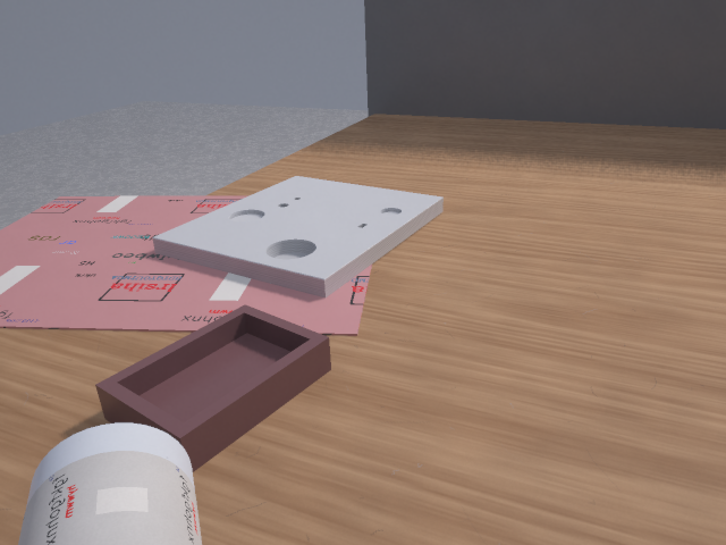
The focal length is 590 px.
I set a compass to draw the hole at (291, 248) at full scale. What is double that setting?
about 3.7cm
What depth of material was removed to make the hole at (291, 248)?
about 1.1cm
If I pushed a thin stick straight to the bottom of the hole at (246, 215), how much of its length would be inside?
about 0.4cm
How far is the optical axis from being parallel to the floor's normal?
about 65°
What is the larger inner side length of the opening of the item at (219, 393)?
about 8.1cm
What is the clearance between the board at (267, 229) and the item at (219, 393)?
about 5.8cm
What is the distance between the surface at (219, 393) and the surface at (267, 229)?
about 20.2cm
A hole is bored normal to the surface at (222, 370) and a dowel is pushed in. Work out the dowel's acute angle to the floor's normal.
about 0°
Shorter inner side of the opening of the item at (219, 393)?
about 5.1cm
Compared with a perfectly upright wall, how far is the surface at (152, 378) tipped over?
about 0°
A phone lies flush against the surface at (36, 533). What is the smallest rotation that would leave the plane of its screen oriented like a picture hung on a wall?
about 54°
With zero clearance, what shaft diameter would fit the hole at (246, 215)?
about 3.1cm
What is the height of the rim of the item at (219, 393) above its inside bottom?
about 1.4cm
